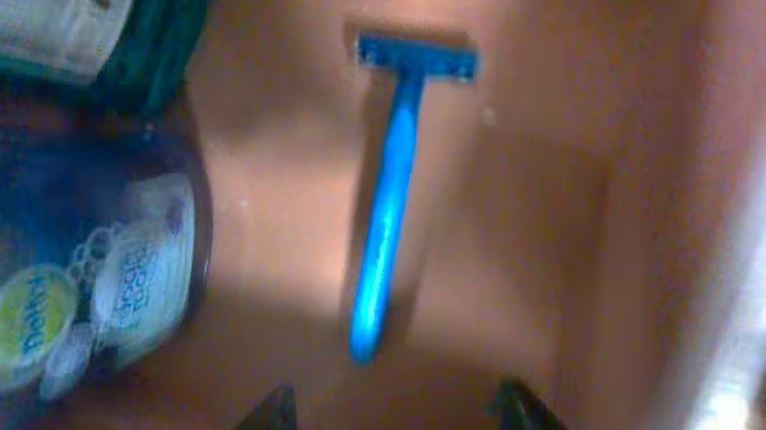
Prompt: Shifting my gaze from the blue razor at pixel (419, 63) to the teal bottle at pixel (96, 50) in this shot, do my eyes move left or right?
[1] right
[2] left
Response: [2] left

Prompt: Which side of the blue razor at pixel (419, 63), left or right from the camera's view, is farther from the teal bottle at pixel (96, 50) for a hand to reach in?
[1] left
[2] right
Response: [2] right

